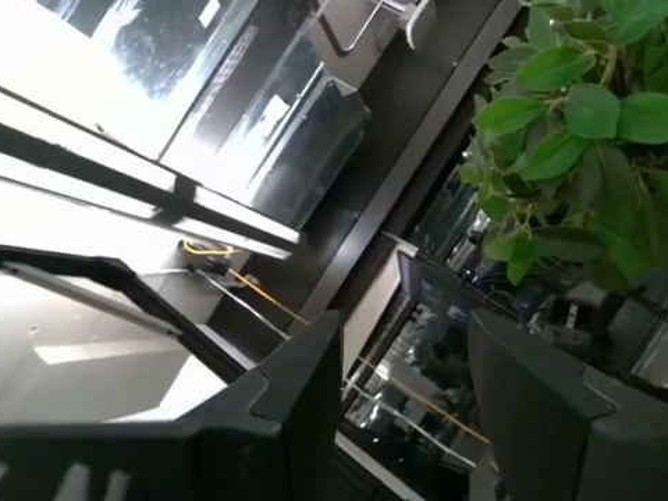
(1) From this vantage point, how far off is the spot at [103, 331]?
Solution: ~3.03 meters.
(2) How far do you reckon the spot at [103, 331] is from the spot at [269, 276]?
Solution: ~1.25 meters.
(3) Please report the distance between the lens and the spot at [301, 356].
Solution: ~0.08 meters.
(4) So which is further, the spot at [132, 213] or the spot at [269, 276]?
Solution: The spot at [269, 276].
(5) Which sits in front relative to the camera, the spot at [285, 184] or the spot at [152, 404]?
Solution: The spot at [285, 184].
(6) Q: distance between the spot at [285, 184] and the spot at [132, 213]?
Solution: ~1.57 meters.
